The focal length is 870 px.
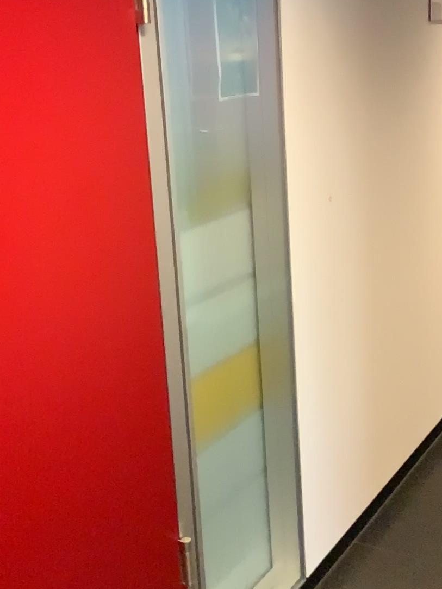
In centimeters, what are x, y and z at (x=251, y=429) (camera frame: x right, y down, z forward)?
(8, 34, 220)

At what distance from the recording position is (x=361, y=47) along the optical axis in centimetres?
231

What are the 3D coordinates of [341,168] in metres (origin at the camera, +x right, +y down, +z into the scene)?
(0.32, -0.33, 2.25)

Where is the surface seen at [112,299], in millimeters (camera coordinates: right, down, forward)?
(-192, 8, 1541)

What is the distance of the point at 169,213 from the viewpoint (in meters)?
1.76

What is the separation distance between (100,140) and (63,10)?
22 cm

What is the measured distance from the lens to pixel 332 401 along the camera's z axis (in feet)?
7.69

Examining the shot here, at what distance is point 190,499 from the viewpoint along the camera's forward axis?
1808mm

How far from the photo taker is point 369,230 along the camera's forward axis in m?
2.49

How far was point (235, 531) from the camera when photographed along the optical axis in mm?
2201

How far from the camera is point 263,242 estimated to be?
83.3 inches

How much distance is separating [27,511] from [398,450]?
1.76 metres

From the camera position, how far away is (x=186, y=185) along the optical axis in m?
1.89

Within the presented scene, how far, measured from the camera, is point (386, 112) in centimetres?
252

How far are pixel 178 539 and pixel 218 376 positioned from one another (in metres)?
0.44
